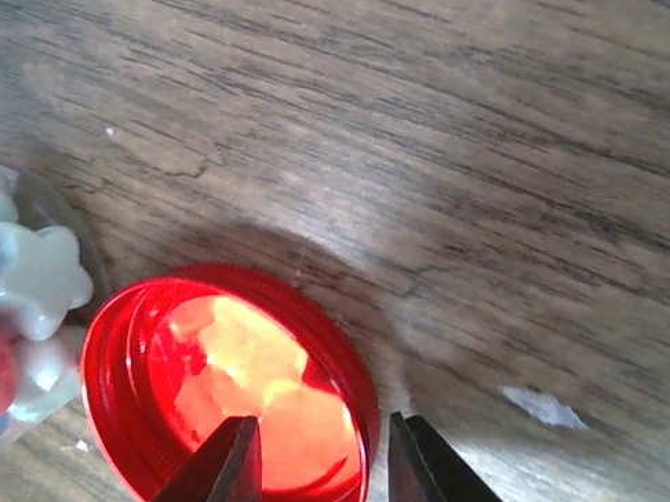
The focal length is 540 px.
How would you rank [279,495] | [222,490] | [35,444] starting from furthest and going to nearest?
[35,444], [279,495], [222,490]

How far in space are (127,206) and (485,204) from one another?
0.235ft

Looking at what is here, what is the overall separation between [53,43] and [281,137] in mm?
53

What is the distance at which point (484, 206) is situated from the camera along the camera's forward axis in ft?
0.278

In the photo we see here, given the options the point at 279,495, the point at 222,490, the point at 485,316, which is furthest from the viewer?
the point at 279,495

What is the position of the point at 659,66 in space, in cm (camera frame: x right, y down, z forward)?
(4.2, -2.4, 7.1)

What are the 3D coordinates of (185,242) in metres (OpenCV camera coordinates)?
(-0.030, -0.002, 0.108)

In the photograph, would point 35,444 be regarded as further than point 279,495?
Yes

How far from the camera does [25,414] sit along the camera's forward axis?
108mm

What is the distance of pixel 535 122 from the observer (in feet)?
0.258

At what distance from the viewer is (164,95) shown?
99 mm

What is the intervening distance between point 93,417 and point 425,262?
0.080m

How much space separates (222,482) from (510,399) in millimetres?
51

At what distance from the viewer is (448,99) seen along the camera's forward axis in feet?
0.268

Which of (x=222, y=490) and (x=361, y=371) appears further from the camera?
(x=361, y=371)

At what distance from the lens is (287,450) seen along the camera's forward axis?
0.370 feet

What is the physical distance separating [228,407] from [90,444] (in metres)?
0.053

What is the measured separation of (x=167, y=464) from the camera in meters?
0.121

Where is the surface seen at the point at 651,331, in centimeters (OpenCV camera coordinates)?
(4.7, 1.2, 8.2)

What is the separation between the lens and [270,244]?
0.331 feet

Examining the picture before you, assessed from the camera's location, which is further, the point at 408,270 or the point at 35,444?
the point at 35,444

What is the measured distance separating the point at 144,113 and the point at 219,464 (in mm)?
66

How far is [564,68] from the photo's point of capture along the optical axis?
0.075 m
